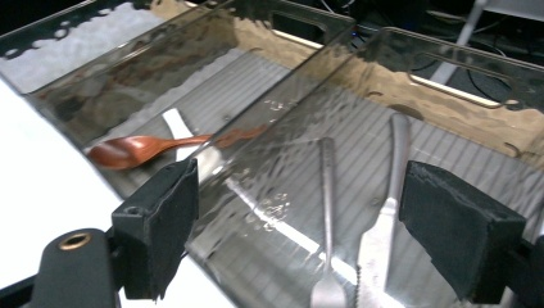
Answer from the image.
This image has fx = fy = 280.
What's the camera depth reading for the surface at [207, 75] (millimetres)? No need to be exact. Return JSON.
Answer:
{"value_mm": 365}
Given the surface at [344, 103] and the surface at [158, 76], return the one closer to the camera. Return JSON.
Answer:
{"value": "surface at [344, 103]"}
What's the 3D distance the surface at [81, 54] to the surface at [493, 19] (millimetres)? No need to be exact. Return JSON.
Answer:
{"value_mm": 1752}
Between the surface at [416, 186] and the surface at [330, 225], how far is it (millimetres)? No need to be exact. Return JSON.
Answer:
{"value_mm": 139}
